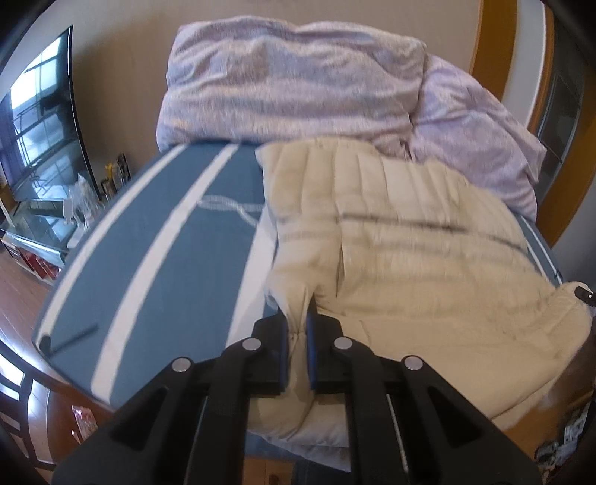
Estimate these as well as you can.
> checking depth order, pixel (266, 122) or the blue striped bed at (156, 242) nearer the camera? Reply in plain English.
The blue striped bed at (156, 242) is closest.
> If you stretched a string from the blue striped bed at (156, 242) straight to pixel (477, 177), how long would it be? Reply in plain English.
I get 72.7 cm.
> What distance is pixel (217, 362) from the camera at? Reply in plain English.
That's 6.5 cm.
> Say which is more distant from the camera: pixel (477, 177) or pixel (294, 149). Reply in plain English.
I think pixel (477, 177).
> I'm trying to figure out if pixel (189, 307) or pixel (453, 221) is closer to the camera. Which? Reply in plain English.
Pixel (189, 307) is nearer the lens.
> distance from camera to pixel (436, 328)? Reply in plain English.
Approximately 18.0 cm.
> What's the spatial distance between pixel (266, 122) and pixel (294, 149)? Reply in plain English.
It comes to 16.1 cm.
